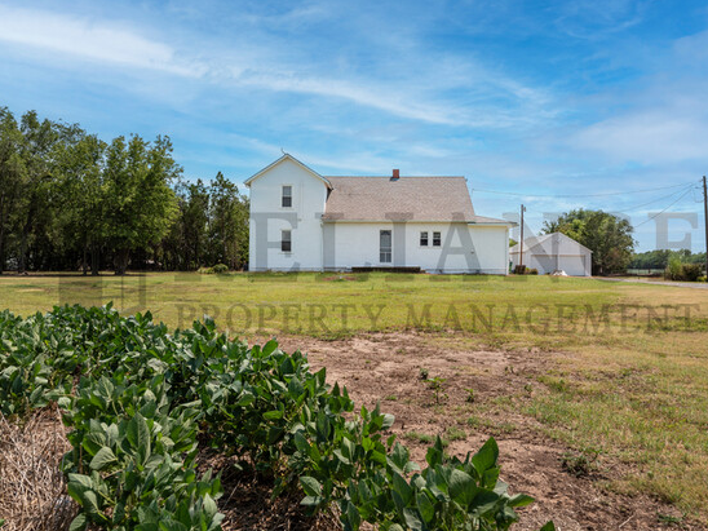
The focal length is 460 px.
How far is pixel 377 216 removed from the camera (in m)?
27.7

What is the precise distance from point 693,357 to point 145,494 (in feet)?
22.3

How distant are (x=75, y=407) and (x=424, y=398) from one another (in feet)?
8.89

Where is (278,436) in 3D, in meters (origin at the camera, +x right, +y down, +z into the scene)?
(-0.34, 0.78, 2.12)

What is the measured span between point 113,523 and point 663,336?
27.2 ft

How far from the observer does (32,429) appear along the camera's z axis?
2588mm

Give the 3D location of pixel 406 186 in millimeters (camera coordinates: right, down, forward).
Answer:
(3468, -5176, 30119)

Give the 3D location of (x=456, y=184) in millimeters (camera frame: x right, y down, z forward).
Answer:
(6812, -5376, 30118)

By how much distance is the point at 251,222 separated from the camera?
28.2 metres

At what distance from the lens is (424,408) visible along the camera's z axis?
3.81 m

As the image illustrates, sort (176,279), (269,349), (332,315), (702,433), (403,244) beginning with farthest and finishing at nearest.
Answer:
(403,244) > (176,279) > (332,315) > (702,433) > (269,349)

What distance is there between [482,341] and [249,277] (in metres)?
17.2

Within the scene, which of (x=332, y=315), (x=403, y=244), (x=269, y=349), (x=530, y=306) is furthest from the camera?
(x=403, y=244)

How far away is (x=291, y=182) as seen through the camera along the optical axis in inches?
1089

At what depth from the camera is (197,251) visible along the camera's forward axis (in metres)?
42.6

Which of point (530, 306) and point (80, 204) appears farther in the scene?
point (80, 204)

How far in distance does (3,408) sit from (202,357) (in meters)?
1.08

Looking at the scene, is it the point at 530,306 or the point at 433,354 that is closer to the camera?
the point at 433,354

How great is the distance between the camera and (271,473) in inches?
93.1

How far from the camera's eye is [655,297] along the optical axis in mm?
12871

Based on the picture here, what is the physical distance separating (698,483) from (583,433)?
2.63ft

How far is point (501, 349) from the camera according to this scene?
622cm

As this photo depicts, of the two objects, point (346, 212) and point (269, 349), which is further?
point (346, 212)
